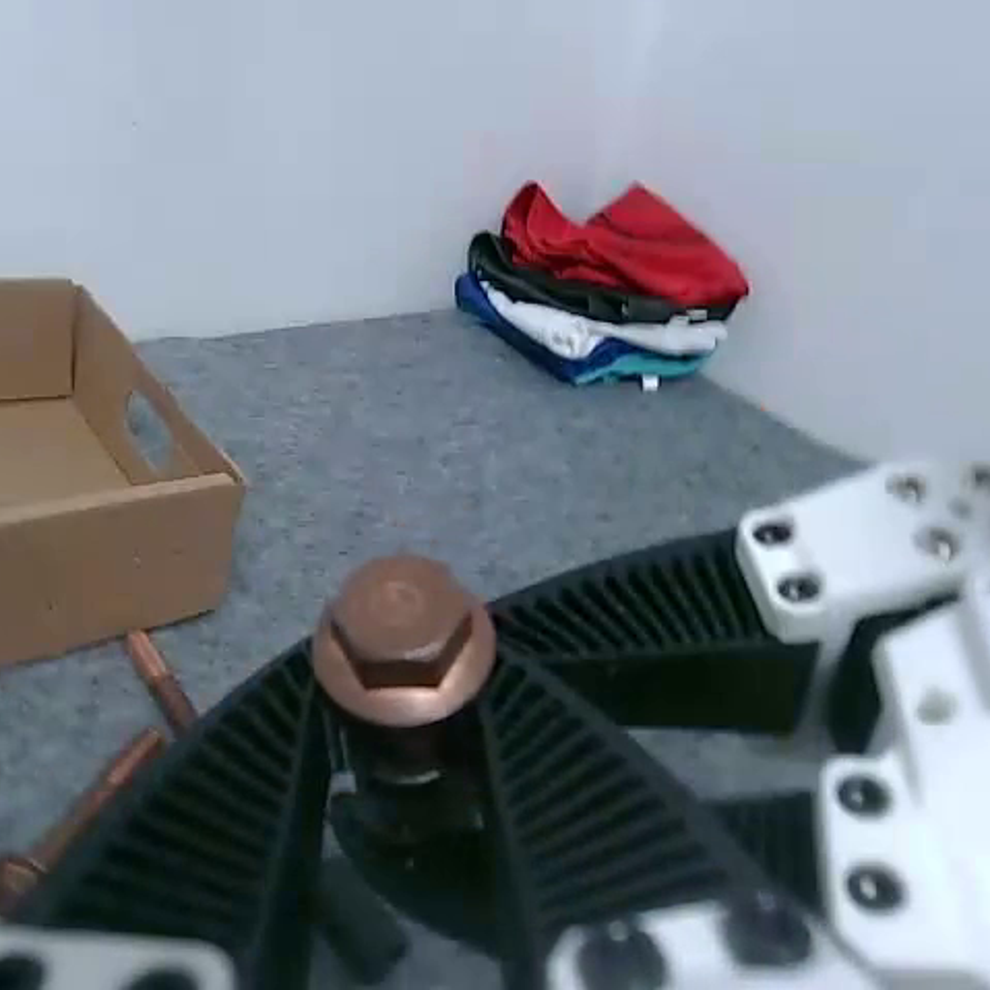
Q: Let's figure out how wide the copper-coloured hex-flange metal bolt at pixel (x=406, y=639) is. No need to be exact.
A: It measures about 2 centimetres.
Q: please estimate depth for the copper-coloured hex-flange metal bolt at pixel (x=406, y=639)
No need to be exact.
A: The camera is 11 centimetres from the copper-coloured hex-flange metal bolt at pixel (x=406, y=639).
